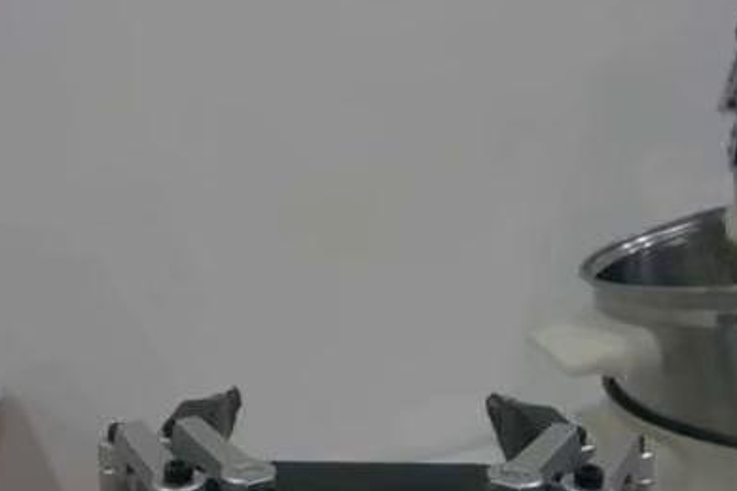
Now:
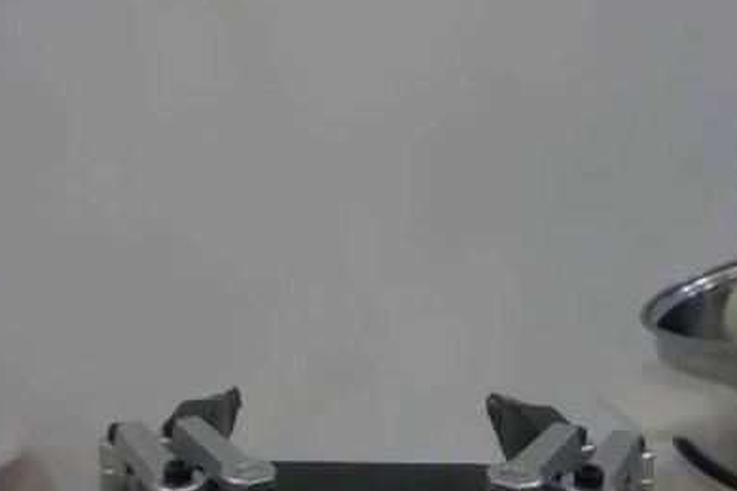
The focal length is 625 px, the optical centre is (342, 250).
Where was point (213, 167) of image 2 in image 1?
[188, 122]
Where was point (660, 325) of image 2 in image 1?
[598, 277]
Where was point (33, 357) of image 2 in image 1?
[11, 304]
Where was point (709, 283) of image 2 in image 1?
[648, 242]
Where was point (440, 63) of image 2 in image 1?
[413, 23]
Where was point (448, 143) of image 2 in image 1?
[418, 102]
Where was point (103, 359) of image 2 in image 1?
[80, 307]
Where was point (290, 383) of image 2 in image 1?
[262, 334]
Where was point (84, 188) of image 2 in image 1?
[61, 140]
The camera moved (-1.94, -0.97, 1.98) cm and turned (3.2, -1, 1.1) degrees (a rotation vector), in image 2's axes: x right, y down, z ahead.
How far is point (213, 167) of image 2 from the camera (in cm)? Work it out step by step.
Match in image 1: (188, 122)
Lens distortion: small
With the camera's turn undone = (188, 122) rotated by (-3.2, 1, -1.1) degrees = (199, 161)
Parallax in x = 199 - 213 = -14 px
Pixels from centre = 199 - 342 = -143 px
Depth = (focal length × move right - pixels from centre × move ahead) / parallax = (625 × (-1.94) - (-143) × 1.98) / (-14) = (-1212.5 - (-283.14)) / (-14) = -929.36 / (-14) = 66.4 cm
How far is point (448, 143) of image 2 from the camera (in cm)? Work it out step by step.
Match in image 1: (418, 102)
Lens distortion: small
With the camera's turn undone = (418, 102) rotated by (-3.2, 1, -1.1) degrees = (426, 137)
Parallax in x = 426 - 448 = -22 px
Pixels from centre = 426 - 342 = 84 px
Depth = (focal length × move right - pixels from centre × move ahead) / parallax = (625 × (-1.94) - 84 × 1.98) / (-22) = (-1212.5 - 166.32) / (-22) = -1378.82 / (-22) = 62.7 cm
